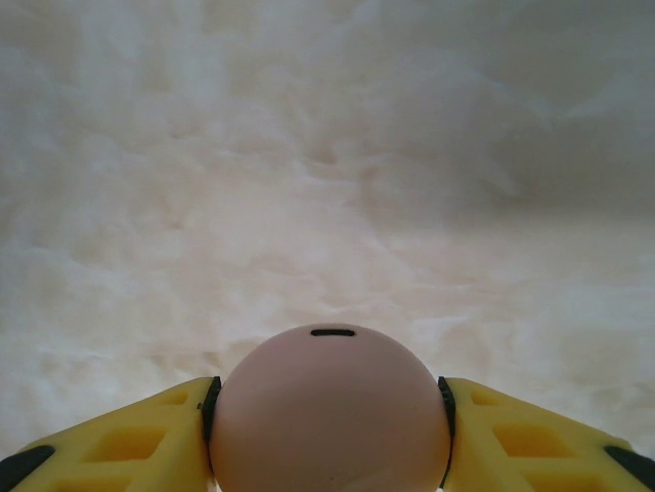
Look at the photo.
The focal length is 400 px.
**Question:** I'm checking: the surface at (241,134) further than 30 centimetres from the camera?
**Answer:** No.

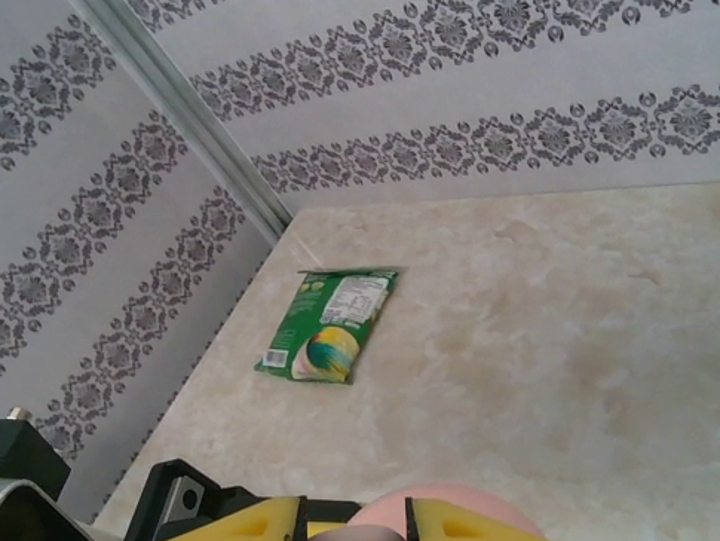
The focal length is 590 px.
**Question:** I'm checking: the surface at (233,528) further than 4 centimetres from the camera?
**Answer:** Yes.

